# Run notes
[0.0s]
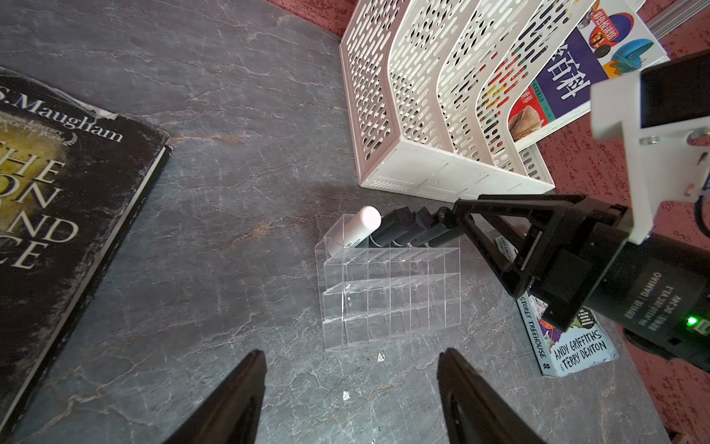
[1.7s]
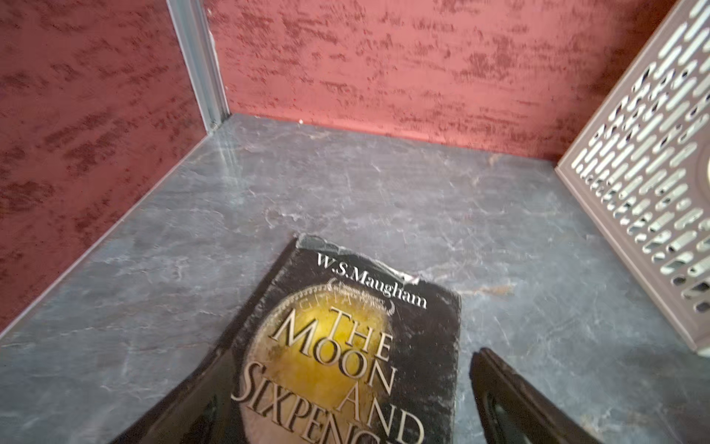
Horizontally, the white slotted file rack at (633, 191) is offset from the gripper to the right.
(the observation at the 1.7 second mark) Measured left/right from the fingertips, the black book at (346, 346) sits 4 millimeters to the left.
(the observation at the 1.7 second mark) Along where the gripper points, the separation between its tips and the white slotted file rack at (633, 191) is 190 millimeters.
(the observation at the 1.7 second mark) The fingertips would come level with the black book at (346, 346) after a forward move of 49 millimeters.
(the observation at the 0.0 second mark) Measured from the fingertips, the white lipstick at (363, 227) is 106 millimeters away.
